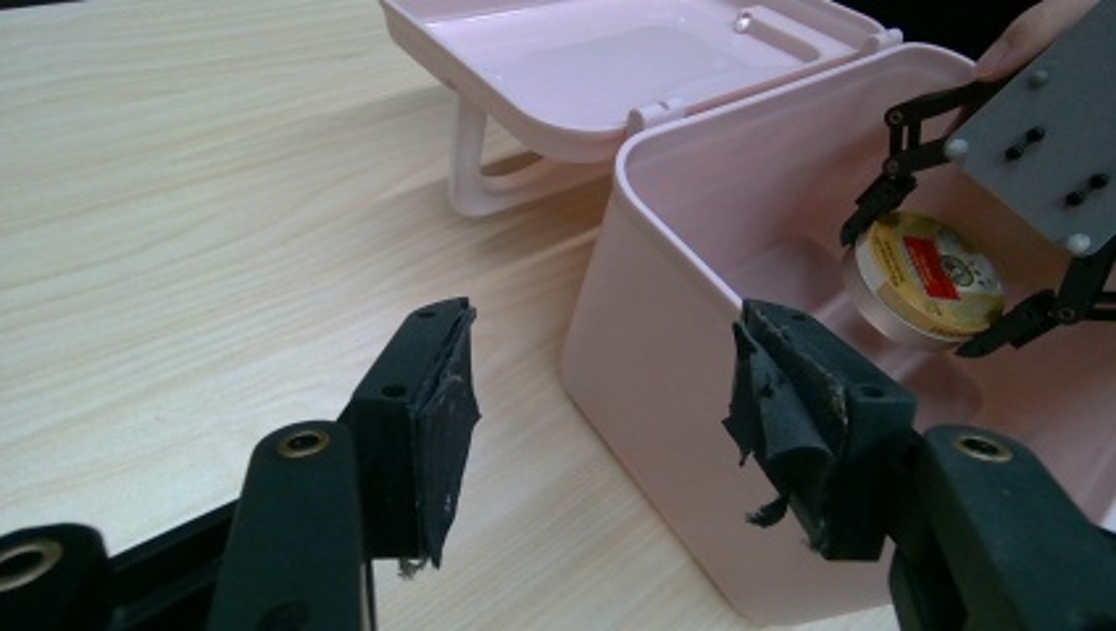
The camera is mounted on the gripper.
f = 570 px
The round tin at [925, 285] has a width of 6 cm.
